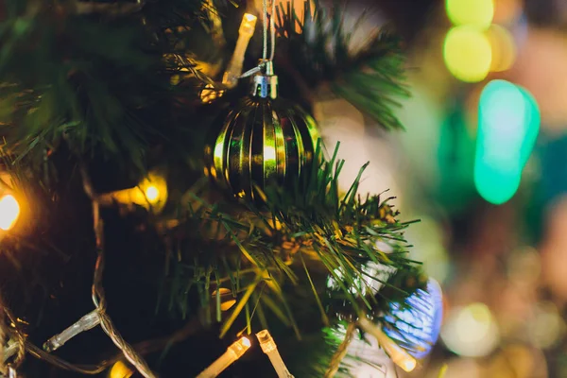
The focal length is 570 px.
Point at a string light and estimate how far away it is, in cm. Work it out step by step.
Pixel: (234, 60)
Edges: (207, 103), (255, 16)
Size in the image = sqrt((255 - 207)^2 + (103 - 16)^2) = 99 px
Real size: about 3.7 cm
Depth = focal length * real size / size in the image = 570 * 3.7 / 99 = 21.3 cm
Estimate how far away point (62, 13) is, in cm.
15.2
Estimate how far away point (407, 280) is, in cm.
23.9
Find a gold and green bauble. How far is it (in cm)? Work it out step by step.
Pixel: (262, 141)
Edges: (231, 193), (285, 100)
Size in the image = sqrt((285 - 231)^2 + (193 - 100)^2) = 108 px
Real size: about 3.9 cm
Depth = focal length * real size / size in the image = 570 * 3.9 / 108 = 20.6 cm
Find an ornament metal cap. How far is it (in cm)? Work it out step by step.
Pixel: (266, 81)
Edges: (264, 97), (267, 60)
Size in the image = sqrt((267 - 264)^2 + (97 - 60)^2) = 37 px
Real size: about 1.4 cm
Depth = focal length * real size / size in the image = 570 * 1.4 / 37 = 21.6 cm
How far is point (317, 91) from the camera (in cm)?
25.8
